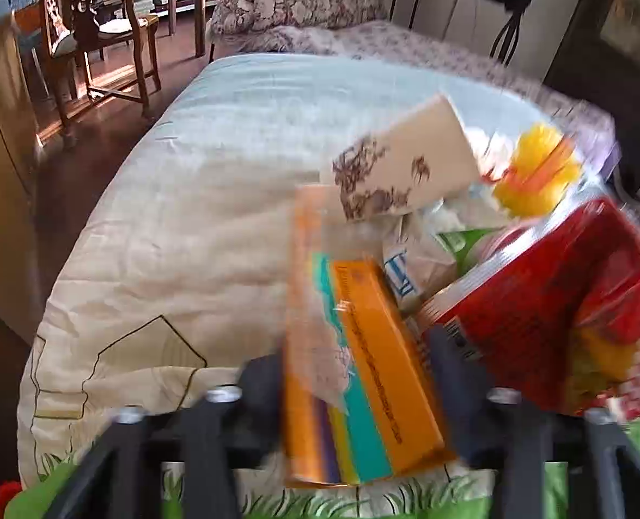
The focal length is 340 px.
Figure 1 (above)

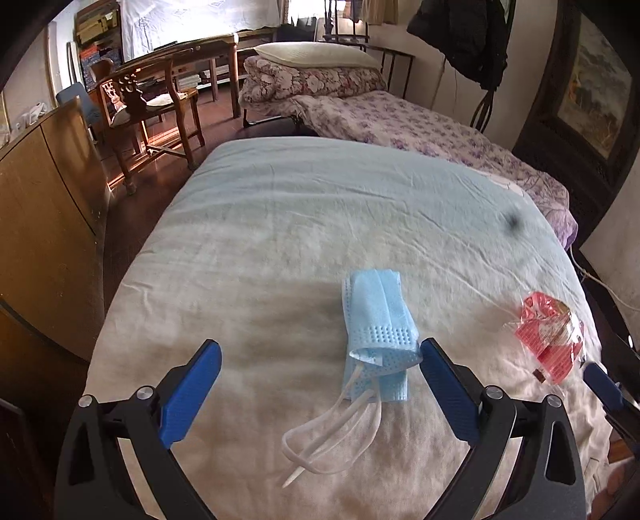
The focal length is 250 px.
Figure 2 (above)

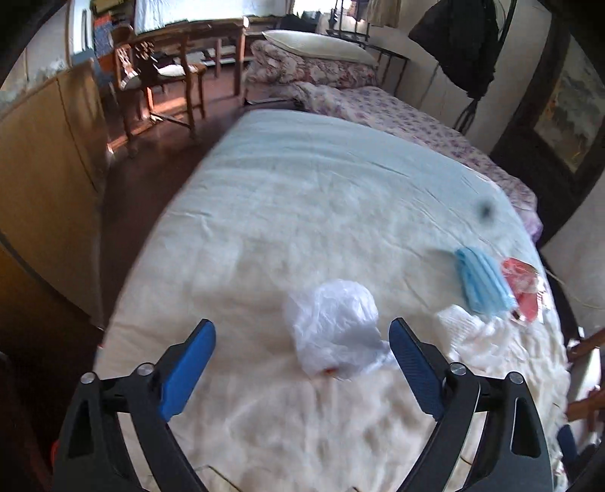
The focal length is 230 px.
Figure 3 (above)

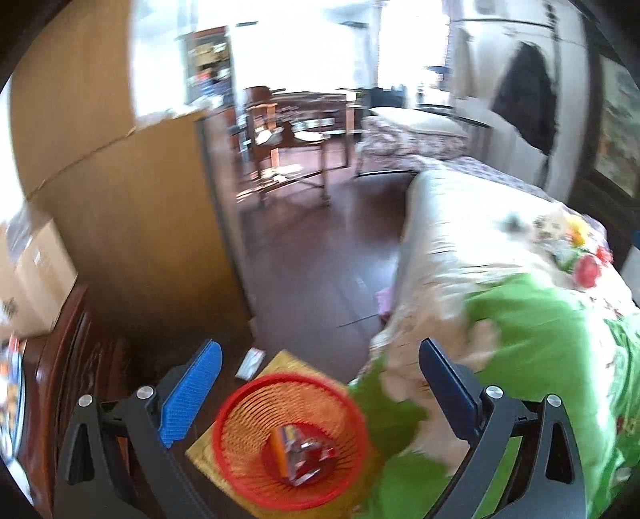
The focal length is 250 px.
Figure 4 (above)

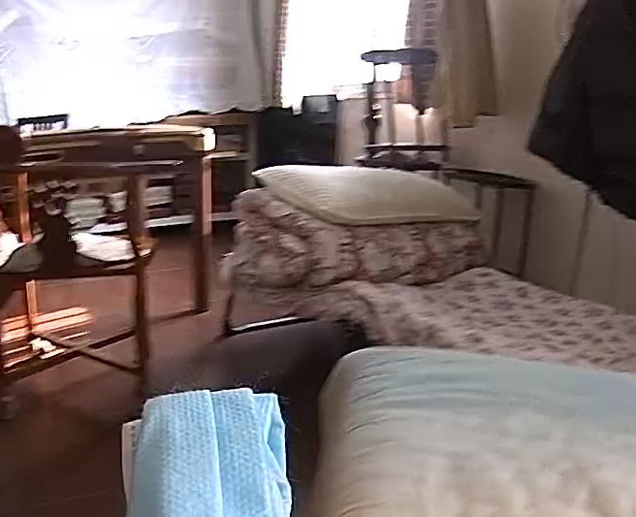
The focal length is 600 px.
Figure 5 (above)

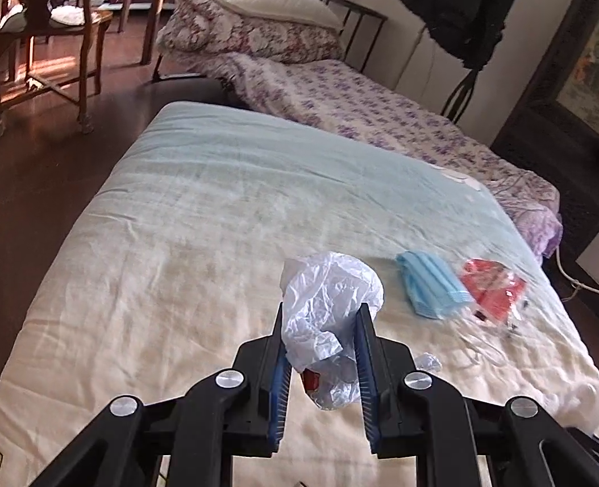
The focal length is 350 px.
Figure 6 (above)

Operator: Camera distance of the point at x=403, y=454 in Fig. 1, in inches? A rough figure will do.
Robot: approx. 3 inches
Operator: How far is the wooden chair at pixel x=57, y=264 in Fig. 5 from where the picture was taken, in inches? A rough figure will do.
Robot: approx. 55 inches
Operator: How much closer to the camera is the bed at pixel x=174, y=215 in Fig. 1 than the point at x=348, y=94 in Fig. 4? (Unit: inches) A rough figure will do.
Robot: 62 inches
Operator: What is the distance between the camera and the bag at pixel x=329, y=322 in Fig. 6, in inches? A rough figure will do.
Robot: approx. 4 inches
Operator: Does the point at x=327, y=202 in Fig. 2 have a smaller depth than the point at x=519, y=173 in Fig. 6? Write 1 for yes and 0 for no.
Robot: 1
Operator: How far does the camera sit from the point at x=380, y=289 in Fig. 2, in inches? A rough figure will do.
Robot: approx. 5 inches
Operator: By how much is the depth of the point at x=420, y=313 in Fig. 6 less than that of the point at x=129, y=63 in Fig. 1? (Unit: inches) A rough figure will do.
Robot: 57 inches
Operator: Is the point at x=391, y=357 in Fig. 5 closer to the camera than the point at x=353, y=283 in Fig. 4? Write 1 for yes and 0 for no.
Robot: 1
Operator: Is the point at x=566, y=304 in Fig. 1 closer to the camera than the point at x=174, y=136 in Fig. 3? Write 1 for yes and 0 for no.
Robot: 1
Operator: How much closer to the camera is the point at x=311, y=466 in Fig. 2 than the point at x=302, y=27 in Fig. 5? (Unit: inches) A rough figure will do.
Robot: 133 inches
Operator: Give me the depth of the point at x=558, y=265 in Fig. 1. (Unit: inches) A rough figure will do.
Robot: approx. 3 inches
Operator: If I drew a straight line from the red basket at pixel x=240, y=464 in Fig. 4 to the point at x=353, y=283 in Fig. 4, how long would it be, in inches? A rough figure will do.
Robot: approx. 31 inches
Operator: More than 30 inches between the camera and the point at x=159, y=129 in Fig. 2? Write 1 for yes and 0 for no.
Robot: 1
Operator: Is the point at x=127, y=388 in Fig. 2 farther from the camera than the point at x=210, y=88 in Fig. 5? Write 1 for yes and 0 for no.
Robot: 0
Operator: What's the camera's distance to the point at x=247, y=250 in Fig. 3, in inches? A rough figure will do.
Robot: approx. 6 inches
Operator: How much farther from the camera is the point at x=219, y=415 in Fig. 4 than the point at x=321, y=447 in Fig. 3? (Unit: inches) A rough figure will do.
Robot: 8 inches
